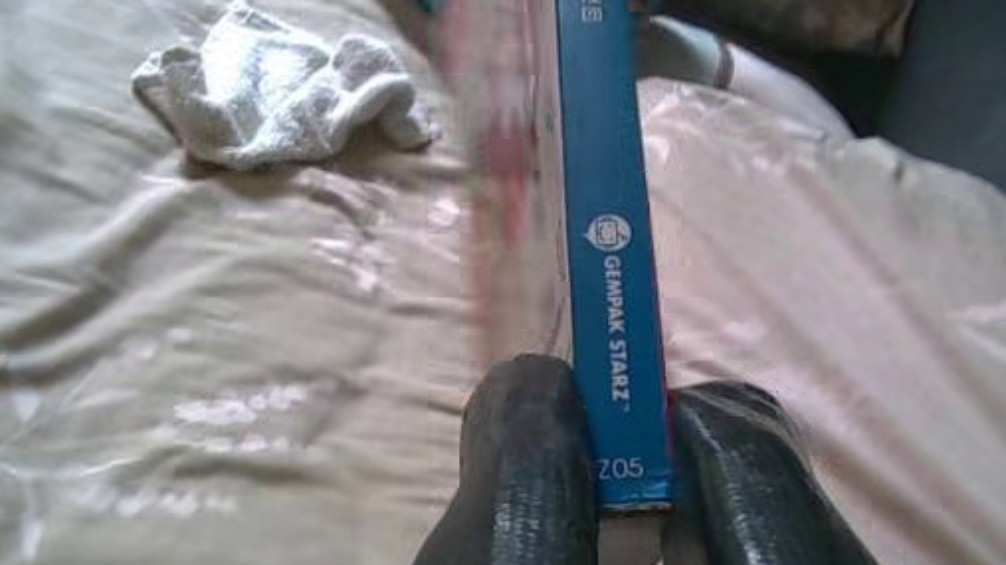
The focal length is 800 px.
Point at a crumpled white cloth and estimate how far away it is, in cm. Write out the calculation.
Pixel: (278, 90)
Endpoints: (136, 96), (403, 64)
Span in the image = sqrt((403 - 136)^2 + (96 - 64)^2) = 269 px
Actual span ≈ 17.8 cm
Distance from the camera = focal length * actual span / span in the image = 800 * 17.8 / 269 = 52.9 cm
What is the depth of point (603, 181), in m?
0.095
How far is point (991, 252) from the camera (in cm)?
55.8
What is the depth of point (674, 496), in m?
0.084
